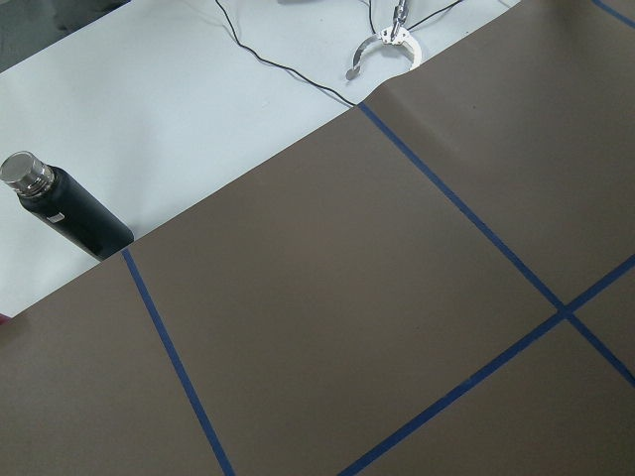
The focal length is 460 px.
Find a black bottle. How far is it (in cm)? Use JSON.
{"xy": [69, 202], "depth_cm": 62.2}
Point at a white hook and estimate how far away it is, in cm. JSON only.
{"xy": [388, 37], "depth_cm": 86.9}
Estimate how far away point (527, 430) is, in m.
0.462
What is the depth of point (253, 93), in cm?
87.3
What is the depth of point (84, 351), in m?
0.579
